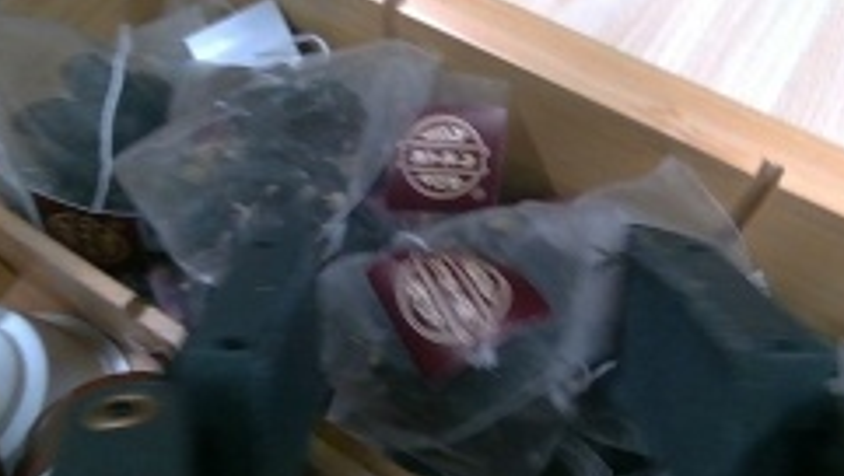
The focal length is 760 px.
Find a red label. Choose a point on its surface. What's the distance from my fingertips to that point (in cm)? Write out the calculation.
Where the fingertips would meet: at (474, 299), depth ~ 11.4 cm
Red label: at (457, 302), depth ~ 10.6 cm
Ahead = object depth - fingertip depth = 10.6 - 11.4 = -0.8 cm
Right of the fingertips ~ -0.3 cm
Down from the fingertips ~ 0.0 cm
Distance = sqrt(ahead**2 + right**2 + down**2) = sqrt((-0.8)**2 + (-0.3)**2 + 0.0**2) = 0.9 cm
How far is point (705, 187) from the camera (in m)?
0.125
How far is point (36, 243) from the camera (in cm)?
11.8
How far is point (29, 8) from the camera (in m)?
0.151
